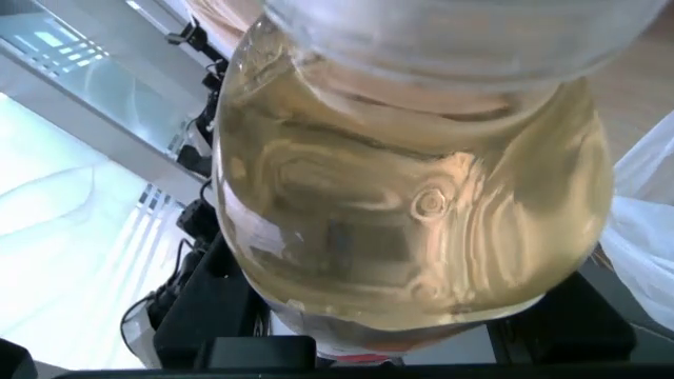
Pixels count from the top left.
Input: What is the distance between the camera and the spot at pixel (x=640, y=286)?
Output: 12.9 inches
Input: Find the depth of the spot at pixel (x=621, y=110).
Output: 21.2 inches
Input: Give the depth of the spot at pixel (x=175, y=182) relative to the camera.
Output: 109.3 inches
